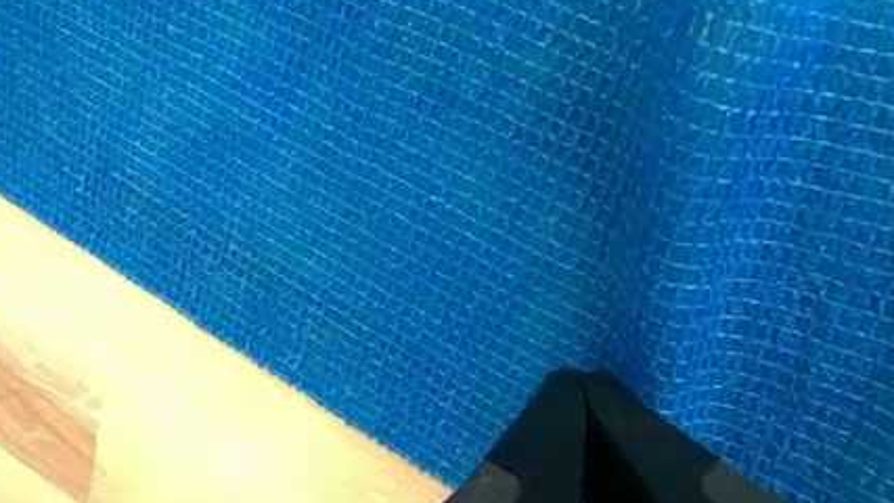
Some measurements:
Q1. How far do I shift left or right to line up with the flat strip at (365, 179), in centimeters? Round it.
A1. Estimate: 4 centimeters to the left.

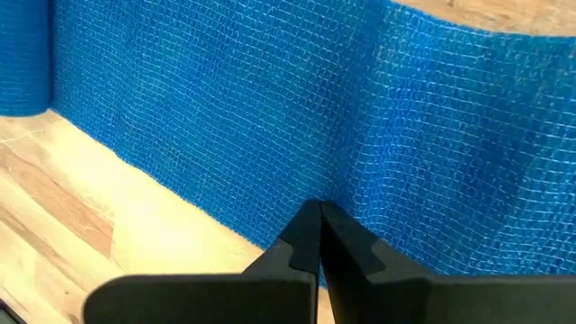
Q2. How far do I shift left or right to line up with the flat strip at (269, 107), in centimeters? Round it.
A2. Estimate: 2 centimeters to the left.

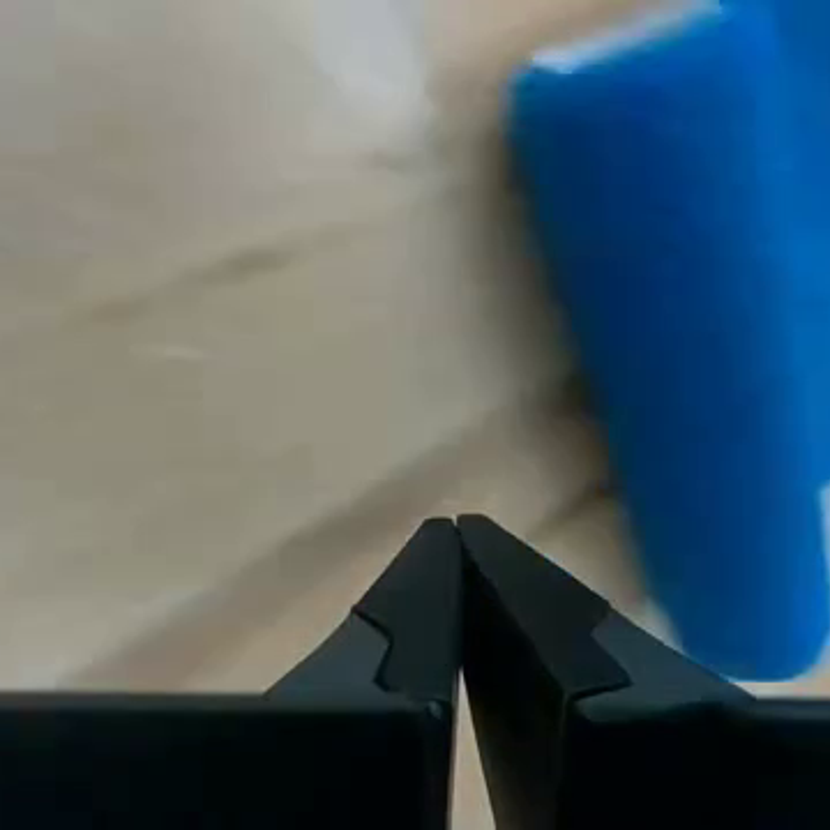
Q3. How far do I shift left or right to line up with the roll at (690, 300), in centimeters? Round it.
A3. Estimate: 3 centimeters to the right.

